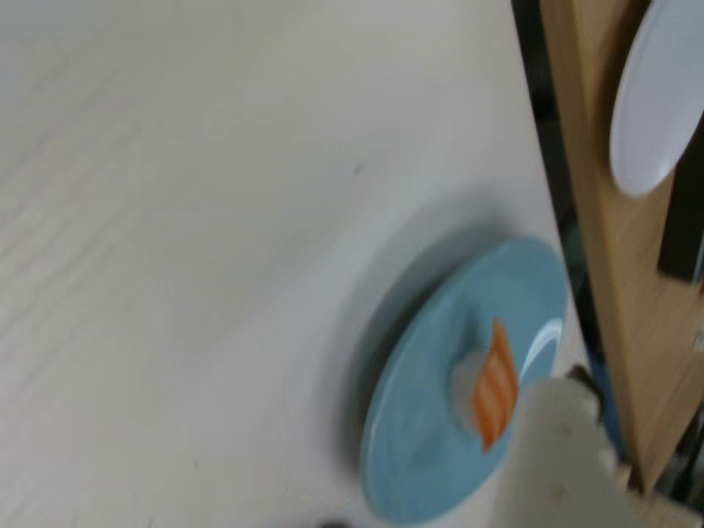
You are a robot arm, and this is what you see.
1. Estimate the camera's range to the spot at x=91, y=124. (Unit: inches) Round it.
5 in
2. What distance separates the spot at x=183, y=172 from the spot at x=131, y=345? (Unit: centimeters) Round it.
7 cm
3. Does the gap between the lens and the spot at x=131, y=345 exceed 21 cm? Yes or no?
No
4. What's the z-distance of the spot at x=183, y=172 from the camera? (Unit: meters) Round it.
0.14 m
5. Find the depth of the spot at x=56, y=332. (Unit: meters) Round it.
0.13 m
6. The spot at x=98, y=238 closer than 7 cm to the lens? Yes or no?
No
